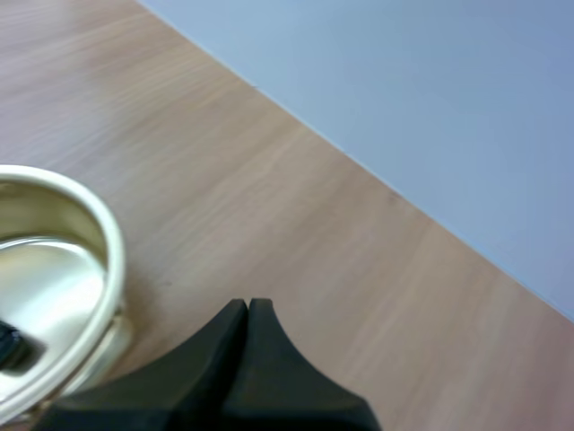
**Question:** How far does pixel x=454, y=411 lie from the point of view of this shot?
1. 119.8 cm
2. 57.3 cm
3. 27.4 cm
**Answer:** 3. 27.4 cm

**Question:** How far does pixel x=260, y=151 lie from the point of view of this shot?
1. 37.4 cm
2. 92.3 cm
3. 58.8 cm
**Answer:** 1. 37.4 cm

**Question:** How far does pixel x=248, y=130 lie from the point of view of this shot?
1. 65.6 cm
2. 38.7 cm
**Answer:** 2. 38.7 cm

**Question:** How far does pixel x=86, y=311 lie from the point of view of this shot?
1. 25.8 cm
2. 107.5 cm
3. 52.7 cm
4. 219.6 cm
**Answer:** 1. 25.8 cm

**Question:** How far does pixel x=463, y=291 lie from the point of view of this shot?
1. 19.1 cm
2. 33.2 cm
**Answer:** 2. 33.2 cm

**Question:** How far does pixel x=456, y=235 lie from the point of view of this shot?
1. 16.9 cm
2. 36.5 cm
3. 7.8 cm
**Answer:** 2. 36.5 cm

